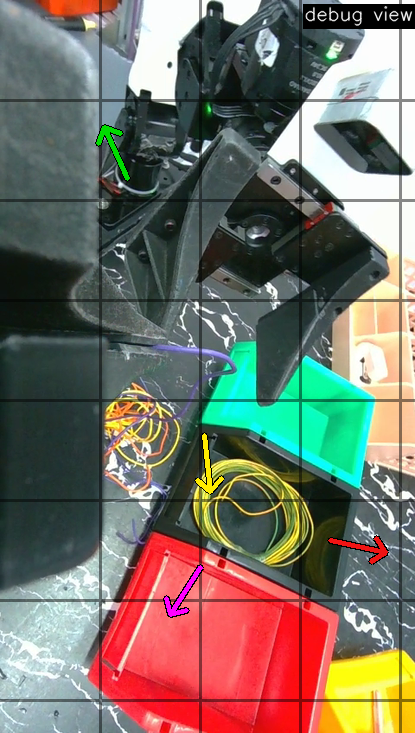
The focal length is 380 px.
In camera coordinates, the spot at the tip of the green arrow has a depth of 0.61 m.
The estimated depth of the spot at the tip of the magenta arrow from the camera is 0.36 m.
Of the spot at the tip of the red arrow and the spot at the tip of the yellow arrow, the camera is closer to the spot at the tip of the yellow arrow.
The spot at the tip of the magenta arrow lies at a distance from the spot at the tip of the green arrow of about 0.69 m.
